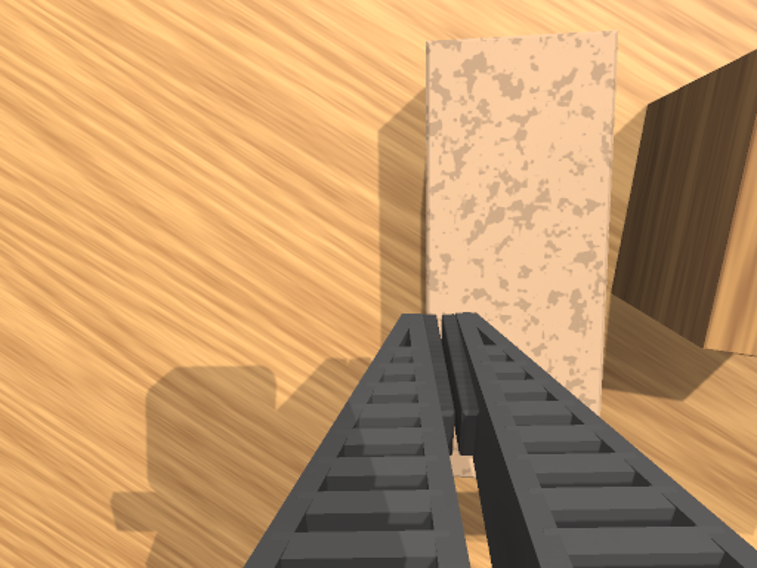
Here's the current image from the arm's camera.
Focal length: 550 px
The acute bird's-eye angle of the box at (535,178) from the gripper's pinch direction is 90 deg.
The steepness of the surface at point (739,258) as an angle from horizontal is 0 deg.
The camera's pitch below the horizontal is 78 deg.
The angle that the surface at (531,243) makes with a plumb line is 90 deg.
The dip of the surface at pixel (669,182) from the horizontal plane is 90 deg.
